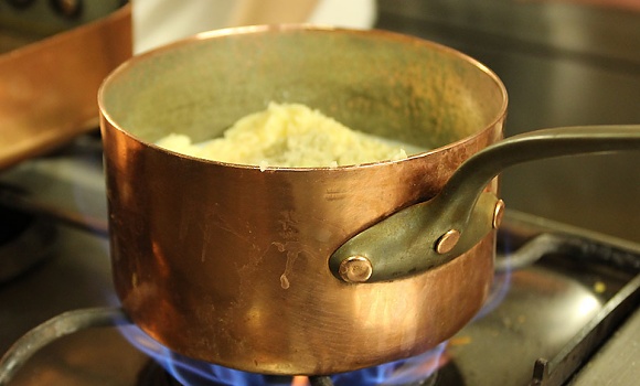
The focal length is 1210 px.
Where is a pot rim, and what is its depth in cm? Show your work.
Location: (302, 30)
Opposite edges: (100, 86), (508, 96)
Span in the image = sqrt((508 - 100)^2 + (96 - 86)^2) = 408 px
Real span: about 16.5 cm
Depth = focal length * real span / span in the image = 1210 * 16.5 / 408 = 48.9 cm
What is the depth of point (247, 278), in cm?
38.9
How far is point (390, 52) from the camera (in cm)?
48.9
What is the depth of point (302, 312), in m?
0.392
